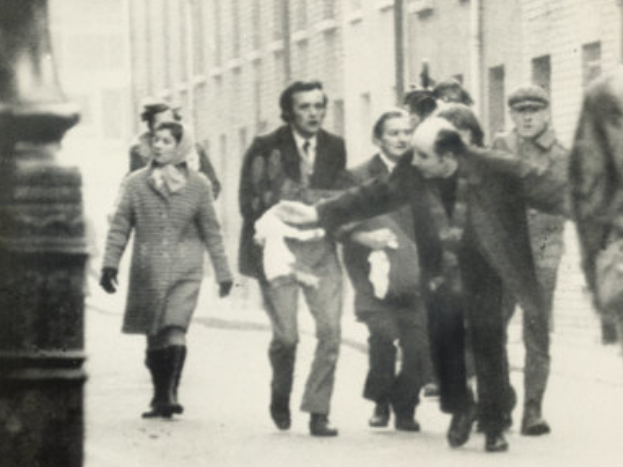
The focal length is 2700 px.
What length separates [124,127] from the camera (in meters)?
29.4

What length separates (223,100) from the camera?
43.3 metres

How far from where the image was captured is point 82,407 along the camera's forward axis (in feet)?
22.2

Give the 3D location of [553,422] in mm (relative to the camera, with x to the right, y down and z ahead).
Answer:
(1348, 1049, 15029)

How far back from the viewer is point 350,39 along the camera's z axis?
120 ft

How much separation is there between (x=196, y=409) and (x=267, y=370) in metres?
4.17

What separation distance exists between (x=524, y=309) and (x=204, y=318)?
61.2 ft

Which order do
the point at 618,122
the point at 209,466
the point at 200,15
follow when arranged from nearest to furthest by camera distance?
the point at 618,122
the point at 209,466
the point at 200,15

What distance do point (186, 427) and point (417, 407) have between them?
4.70 feet

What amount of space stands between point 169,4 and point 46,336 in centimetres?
3707

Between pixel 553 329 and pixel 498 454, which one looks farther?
pixel 553 329

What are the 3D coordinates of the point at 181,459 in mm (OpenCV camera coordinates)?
(-630, 1095, 13084)

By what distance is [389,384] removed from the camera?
1468cm

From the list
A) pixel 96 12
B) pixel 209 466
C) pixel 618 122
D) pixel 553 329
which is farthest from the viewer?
pixel 553 329

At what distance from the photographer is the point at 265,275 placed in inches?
582

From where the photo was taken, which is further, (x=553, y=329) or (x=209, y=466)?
(x=553, y=329)

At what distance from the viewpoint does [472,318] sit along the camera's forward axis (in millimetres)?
13233

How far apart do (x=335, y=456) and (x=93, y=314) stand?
67.3 ft

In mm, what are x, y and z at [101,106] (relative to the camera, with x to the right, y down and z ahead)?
(-2516, -1521, 32410)

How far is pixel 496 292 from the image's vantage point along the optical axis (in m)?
13.3

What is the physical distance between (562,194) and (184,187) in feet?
11.8

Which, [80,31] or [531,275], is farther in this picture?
[80,31]

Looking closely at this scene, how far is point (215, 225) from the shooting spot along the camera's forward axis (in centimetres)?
1576
